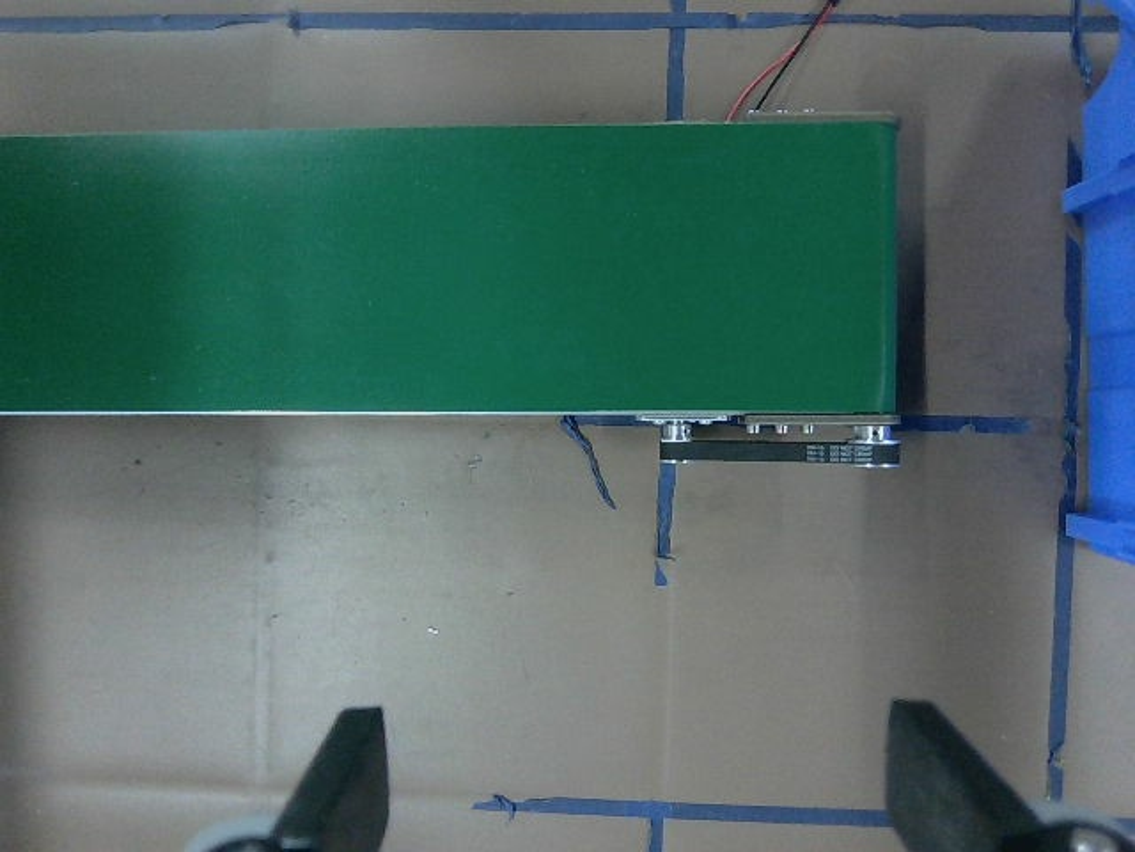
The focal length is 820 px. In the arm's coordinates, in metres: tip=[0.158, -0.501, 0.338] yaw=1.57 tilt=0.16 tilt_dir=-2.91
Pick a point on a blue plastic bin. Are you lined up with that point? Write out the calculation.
Blue plastic bin: at (1102, 199)
Where the gripper would land: (616, 548)
Error right in the picture ≈ 0.267 m
Error up in the picture ≈ 0.189 m
Picture right, in the arm's axes = (cos(yaw), sin(yaw)) = (cos(1.57), sin(1.57)) = (0.001, 1.000)
Picture up, in the arm's axes = (-sin(yaw), cos(yaw)) = (-1.000, 0.001)
Move = error right * picture right + error up * picture up = 0.267 * (0.001, 1.000) + 0.189 * (-1.000, 0.001) = (-0.189, 0.267) m
Goal = tip + move = (0.158, -0.501) + (-0.189, 0.267) = (-0.031, -0.234) m
Length of the move = sqrt((-0.189)^2 + 0.267^2) = 0.327 m
Lined up (within 0.02 m)? 0.327 >= 0.02, so no
